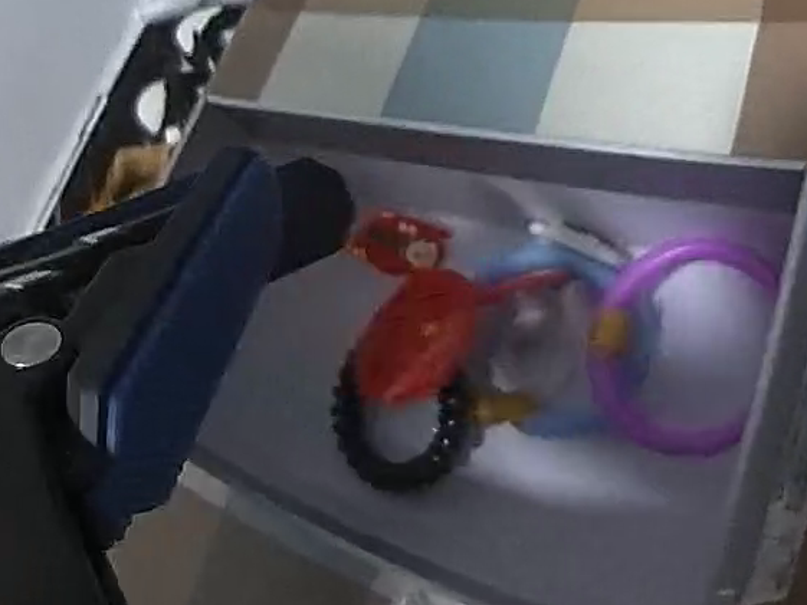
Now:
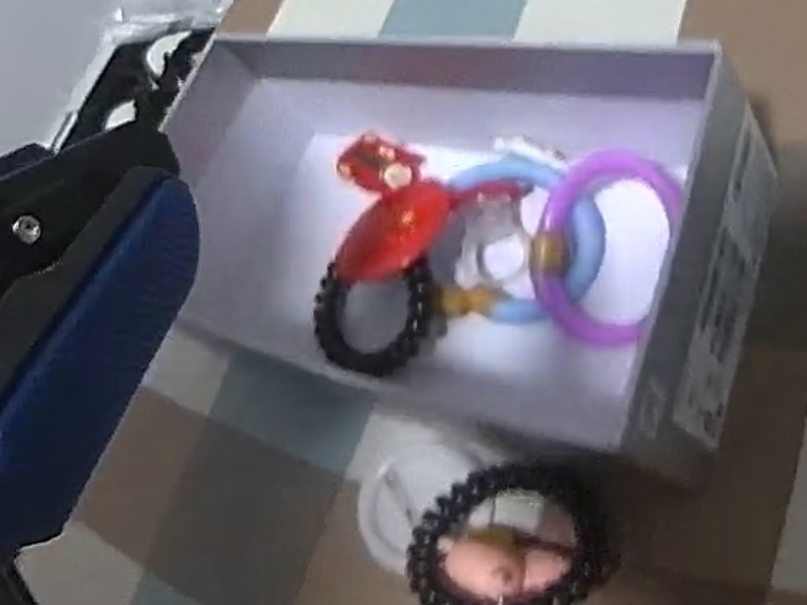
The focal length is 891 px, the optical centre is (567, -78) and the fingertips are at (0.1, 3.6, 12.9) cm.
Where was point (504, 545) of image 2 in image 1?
out of view
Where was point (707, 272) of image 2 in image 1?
[791, 425]
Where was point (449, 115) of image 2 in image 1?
[478, 192]
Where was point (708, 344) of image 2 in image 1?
[786, 501]
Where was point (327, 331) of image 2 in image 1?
[347, 436]
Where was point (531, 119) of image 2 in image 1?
[575, 203]
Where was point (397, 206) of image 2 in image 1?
[421, 302]
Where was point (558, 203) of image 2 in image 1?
[612, 298]
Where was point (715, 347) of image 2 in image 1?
[792, 502]
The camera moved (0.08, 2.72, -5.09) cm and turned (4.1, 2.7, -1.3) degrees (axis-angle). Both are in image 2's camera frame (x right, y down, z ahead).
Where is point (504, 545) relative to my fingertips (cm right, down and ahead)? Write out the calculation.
Same point in image 1: out of view, so can't triangulate
Depth by eye ≈ 18.0 cm
Right of the camera ≈ -1.6 cm
Down from the camera ≈ 15.4 cm
From the fingertips = (right, down, depth) - fingertips = (-1.6, 15.4, 18.0) - (0.1, 3.6, 12.9) = (-1.7, 11.8, 5.1) cm
Between the fingers? no
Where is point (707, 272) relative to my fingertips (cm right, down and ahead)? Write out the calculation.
Same point in image 1: (791, 425)
Lens distortion: too large to triangulate
Depth by eye ≈ 18.7 cm
Right of the camera ≈ 3.1 cm
Down from the camera ≈ 7.8 cm
From the fingertips = (right, down, depth) - fingertips = (3.1, 7.8, 18.7) - (0.1, 3.6, 12.9) = (3.0, 4.2, 5.8) cm
Between the fingers? no
